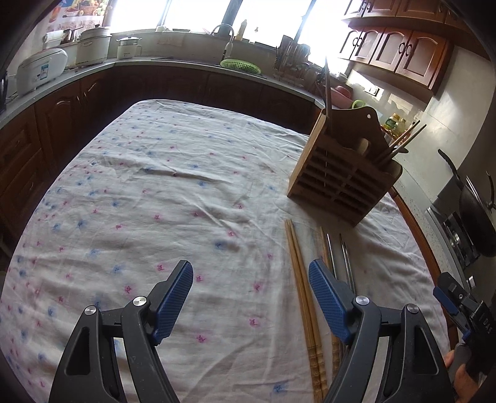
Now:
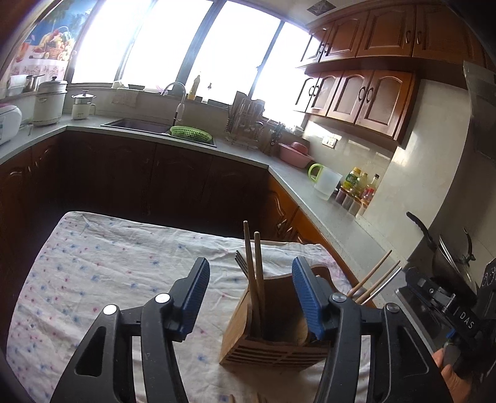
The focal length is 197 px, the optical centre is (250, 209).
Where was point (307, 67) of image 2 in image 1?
[351, 21]
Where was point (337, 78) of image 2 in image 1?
[379, 33]
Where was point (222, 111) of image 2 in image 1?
[269, 52]
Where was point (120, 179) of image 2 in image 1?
hidden
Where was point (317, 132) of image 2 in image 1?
[360, 81]
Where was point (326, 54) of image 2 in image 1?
[368, 11]
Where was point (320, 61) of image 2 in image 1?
[362, 16]
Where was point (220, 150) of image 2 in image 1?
[270, 81]
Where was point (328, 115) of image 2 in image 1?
[370, 63]
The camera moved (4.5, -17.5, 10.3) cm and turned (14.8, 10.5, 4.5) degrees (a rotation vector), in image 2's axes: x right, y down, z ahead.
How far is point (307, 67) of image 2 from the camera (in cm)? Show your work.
Match in image 1: (351, 21)
Lens distortion: too large to triangulate
Estimated depth: about 146.4 cm
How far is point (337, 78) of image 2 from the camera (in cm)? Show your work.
Match in image 1: (379, 33)
Lens distortion: too large to triangulate
Estimated depth: about 123.5 cm
